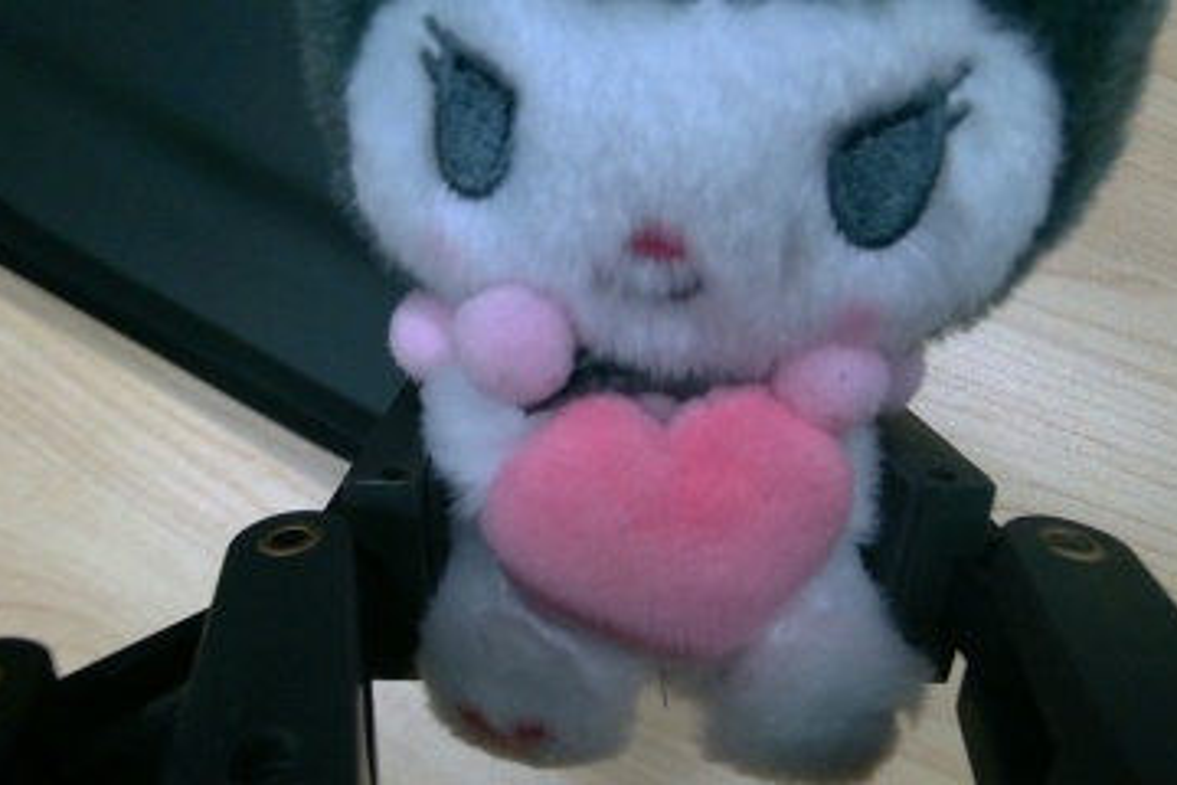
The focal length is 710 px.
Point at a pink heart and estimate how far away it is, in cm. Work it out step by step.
Location: (662, 528)
Opposite edges: (606, 630), (725, 393)
Apparent size = sqrt((725 - 606)^2 + (630 - 393)^2) = 265 px
Physical size ≈ 2.7 cm
Distance = focal length * physical size / apparent size = 710 * 2.7 / 265 = 7.2 cm
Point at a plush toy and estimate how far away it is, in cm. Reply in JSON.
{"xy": [698, 194], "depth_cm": 5.9}
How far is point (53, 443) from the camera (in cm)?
20.4
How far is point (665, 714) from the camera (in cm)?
17.8
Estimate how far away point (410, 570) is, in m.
0.08
